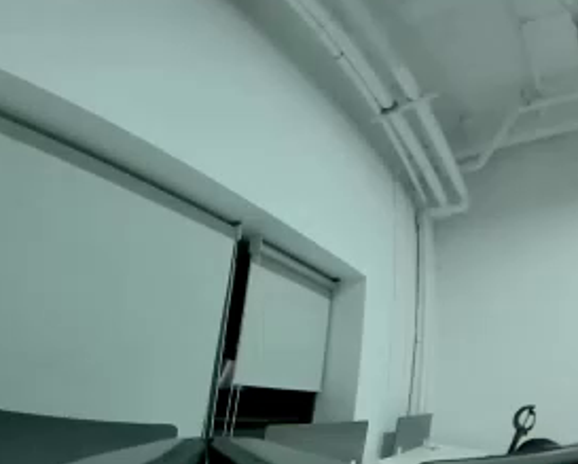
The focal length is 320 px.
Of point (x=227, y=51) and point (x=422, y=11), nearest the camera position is point (x=227, y=51).
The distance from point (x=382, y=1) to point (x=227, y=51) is 4.1ft.
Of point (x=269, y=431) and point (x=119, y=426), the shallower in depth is point (x=119, y=426).
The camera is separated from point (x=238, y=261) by 4.3ft.
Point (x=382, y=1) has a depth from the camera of 6.0ft.
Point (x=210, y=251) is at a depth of 3.7ft.
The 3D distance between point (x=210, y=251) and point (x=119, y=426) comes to 2.2ft.
